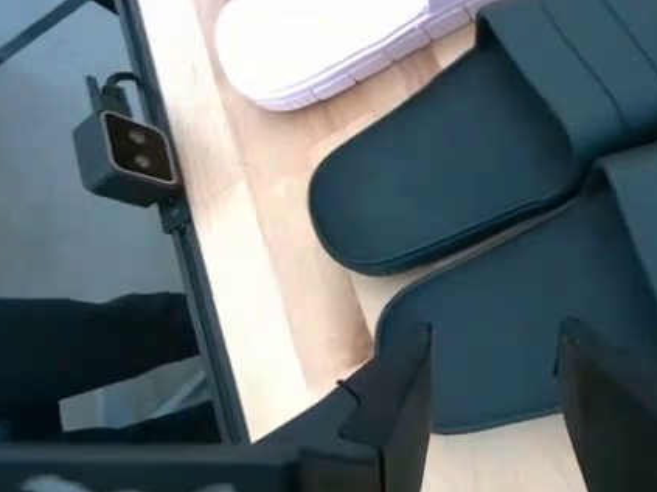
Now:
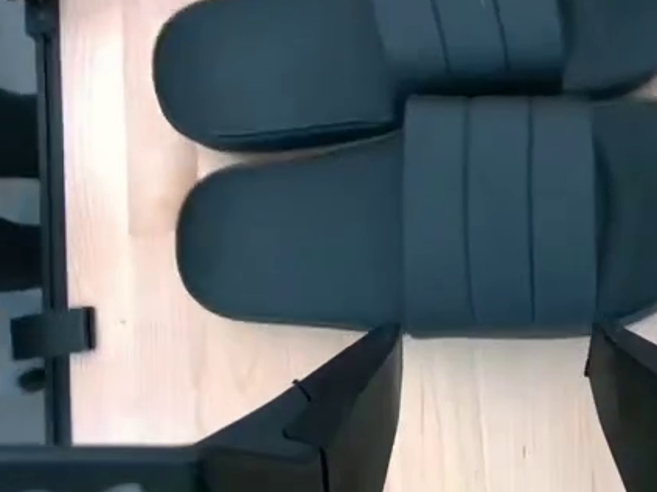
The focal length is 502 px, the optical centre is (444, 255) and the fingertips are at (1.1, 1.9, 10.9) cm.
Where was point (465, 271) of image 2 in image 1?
out of view
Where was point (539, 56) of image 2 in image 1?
out of view
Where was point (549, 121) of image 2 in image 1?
out of view
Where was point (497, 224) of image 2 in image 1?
out of view
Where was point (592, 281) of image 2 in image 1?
out of view
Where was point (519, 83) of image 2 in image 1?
out of view
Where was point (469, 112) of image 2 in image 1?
out of view
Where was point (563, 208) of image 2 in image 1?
out of view
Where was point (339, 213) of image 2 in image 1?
[542, 291]
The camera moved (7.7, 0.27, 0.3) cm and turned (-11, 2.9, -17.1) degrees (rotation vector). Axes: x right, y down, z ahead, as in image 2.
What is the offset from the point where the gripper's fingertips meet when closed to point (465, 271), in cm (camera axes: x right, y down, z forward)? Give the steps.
Same point in image 1: out of view, so can't triangulate
Depth: about 17.5 cm
Right of the camera = (x - centre x) * depth / focal length = (465 - 444) * 17.5 / 502 = 0.7 cm
Down from the camera = (y - centre y) * depth / focal length = (271 - 255) * 17.5 / 502 = 0.6 cm
Offset = (right, down, depth) - fingertips = (0.7, 0.6, 17.5) - (1.1, 1.9, 10.9) = (-0.4, -1.3, 6.6) cm
If I closed now, would that point be between the fingertips? no
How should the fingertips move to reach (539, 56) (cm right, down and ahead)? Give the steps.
Same point in image 1: out of view, so can't triangulate
Depth: about 18.4 cm
Right of the camera = (x - centre x) * depth / focal length = (539 - 444) * 18.4 / 502 = 3.5 cm
Down from the camera = (y - centre y) * depth / focal length = (56 - 255) * 18.4 / 502 = -7.3 cm
Offset = (right, down, depth) - fingertips = (3.5, -7.3, 18.4) - (1.1, 1.9, 10.9) = (2.4, -9.2, 7.5) cm
If I closed now, would that point be between the fingertips? no
